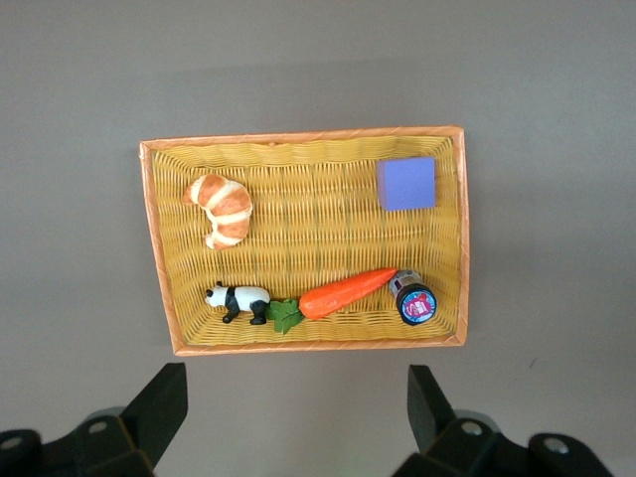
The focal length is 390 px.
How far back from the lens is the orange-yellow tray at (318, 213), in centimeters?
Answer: 53.9 cm.
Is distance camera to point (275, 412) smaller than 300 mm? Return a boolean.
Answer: False
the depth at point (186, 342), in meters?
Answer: 0.524 m.
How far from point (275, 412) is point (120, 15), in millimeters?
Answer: 604 mm.
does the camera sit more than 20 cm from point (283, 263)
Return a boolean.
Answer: True
